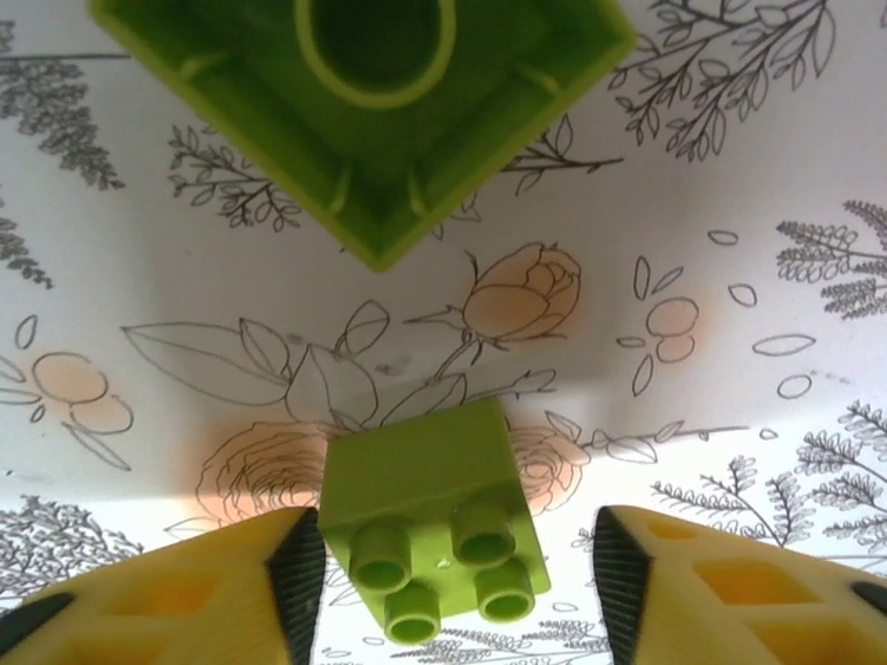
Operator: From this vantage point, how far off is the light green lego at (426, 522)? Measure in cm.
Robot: Approx. 8.2 centimeters.
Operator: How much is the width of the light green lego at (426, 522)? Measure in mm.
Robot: Approx. 31 millimeters.
